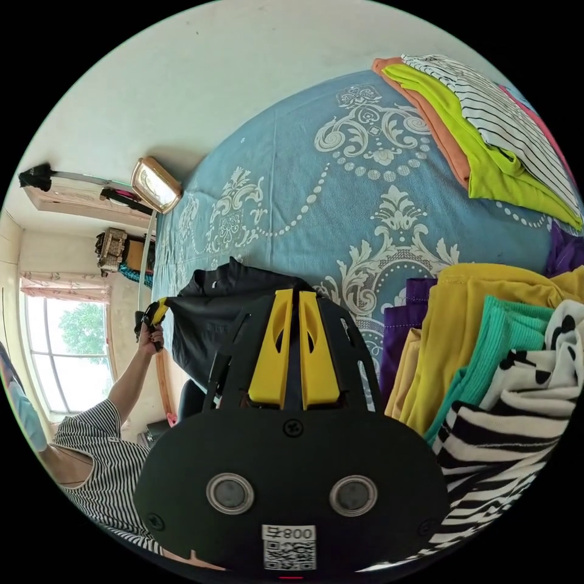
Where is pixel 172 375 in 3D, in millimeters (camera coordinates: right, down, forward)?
(-2186, 1444, 2458)

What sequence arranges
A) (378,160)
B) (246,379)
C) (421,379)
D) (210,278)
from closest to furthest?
(246,379), (421,379), (378,160), (210,278)

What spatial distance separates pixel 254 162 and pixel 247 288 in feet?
1.177

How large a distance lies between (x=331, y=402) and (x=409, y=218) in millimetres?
236

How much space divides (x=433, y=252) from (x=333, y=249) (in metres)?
0.140

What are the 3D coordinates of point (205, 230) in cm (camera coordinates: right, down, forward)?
(-29.9, -22.5, 51.7)

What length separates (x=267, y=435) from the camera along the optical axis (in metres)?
0.042

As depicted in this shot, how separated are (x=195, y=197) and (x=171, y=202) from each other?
16.84 inches

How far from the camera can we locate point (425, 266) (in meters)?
0.170

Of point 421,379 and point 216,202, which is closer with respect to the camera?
point 421,379

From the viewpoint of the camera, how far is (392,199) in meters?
0.194

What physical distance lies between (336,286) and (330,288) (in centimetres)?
1.0

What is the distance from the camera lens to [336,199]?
0.247 m

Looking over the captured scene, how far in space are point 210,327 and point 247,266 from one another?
0.712ft

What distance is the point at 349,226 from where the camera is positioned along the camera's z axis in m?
0.232

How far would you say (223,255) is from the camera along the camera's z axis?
430 mm

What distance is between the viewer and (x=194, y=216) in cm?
59.5

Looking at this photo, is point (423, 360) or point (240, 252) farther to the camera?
point (240, 252)

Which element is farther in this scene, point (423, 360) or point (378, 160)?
point (378, 160)

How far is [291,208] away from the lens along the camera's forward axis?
30.3 centimetres

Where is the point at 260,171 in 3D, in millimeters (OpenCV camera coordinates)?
(-84, -321, 367)

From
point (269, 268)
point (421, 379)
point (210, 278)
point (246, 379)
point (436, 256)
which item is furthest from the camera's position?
point (210, 278)

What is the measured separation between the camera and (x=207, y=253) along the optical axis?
488 millimetres
